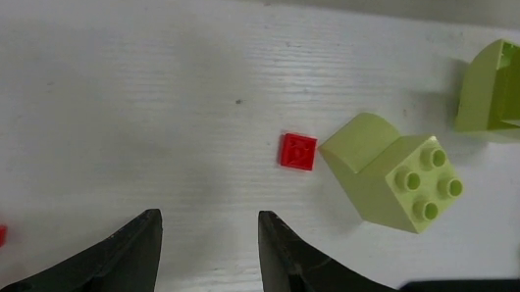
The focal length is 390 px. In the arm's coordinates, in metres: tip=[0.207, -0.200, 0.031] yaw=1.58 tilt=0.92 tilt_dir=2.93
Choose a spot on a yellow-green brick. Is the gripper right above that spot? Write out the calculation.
Yellow-green brick: pixel (398, 178)
Going straight down, the gripper lands at: (200, 212)
Error right in the image ≈ 0.075 m
Error up in the image ≈ 0.014 m
Image right, in the arm's axes = (cos(yaw), sin(yaw)) = (cos(1.58), sin(1.58)) = (-0.009, 1.000)
Image up, in the arm's axes = (-sin(yaw), cos(yaw)) = (-1.000, -0.009)
Move = error right × image right + error up × image up = 0.075 × (-0.009, 1.000) + 0.014 × (-1.000, -0.009) = (-0.015, 0.075) m
New position = tip + move = (0.207, -0.200) + (-0.015, 0.075) = (0.192, -0.125) m
Length of the move = √((-0.015)² + 0.075²) = 0.076 m
Lined up (within 0.02 m)? 0.076 ≥ 0.02, so no
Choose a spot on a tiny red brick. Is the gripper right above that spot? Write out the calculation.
Tiny red brick: pixel (298, 149)
Going straight down, the gripper lands at: (200, 212)
Error right in the image ≈ 0.047 m
Error up in the image ≈ 0.029 m
Image right, in the arm's axes = (cos(yaw), sin(yaw)) = (cos(1.58), sin(1.58)) = (-0.009, 1.000)
Image up, in the arm's axes = (-sin(yaw), cos(yaw)) = (-1.000, -0.009)
Move = error right × image right + error up × image up = 0.047 × (-0.009, 1.000) + 0.029 × (-1.000, -0.009) = (-0.029, 0.047) m
New position = tip + move = (0.207, -0.200) + (-0.029, 0.047) = (0.178, -0.153) m
Length of the move = √((-0.029)² + 0.047²) = 0.055 m
Lined up (within 0.02 m)? 0.055 ≥ 0.02, so no
